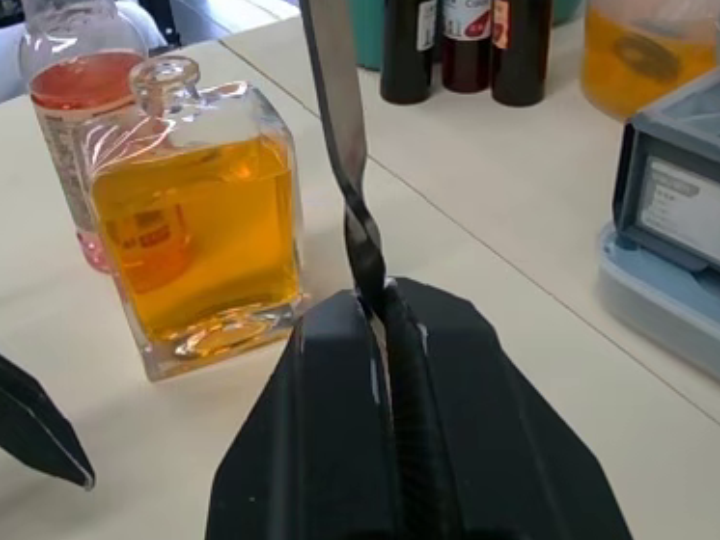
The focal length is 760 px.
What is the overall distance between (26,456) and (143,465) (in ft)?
0.286

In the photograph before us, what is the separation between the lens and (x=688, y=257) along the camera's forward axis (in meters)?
0.357

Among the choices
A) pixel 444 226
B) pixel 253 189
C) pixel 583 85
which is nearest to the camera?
pixel 253 189

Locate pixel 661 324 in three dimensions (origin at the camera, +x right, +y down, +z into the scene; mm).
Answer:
(133, 24, 348)

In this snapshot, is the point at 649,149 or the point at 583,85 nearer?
the point at 649,149

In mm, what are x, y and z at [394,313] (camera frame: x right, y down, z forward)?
(4, 5, 87)

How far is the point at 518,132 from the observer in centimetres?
52.7

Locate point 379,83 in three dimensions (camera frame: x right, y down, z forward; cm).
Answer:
(1.4, -14.5, 59.0)

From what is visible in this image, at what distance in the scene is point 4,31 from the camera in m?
1.224

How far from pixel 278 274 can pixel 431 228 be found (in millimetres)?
124

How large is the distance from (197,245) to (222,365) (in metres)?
0.068

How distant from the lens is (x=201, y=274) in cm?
33.8

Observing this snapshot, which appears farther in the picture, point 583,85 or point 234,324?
point 583,85

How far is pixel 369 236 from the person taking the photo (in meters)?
0.099

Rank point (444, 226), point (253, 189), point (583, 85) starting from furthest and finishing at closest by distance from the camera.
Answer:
point (583, 85) → point (444, 226) → point (253, 189)

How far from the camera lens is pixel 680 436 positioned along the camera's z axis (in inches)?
12.79

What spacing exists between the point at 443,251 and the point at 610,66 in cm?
19.2

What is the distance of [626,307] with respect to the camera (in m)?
0.362

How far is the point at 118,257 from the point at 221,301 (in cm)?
5.4

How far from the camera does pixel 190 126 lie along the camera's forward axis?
0.311 metres

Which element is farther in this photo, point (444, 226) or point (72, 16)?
point (444, 226)

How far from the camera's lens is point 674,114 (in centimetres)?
35.1

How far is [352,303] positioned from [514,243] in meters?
0.356
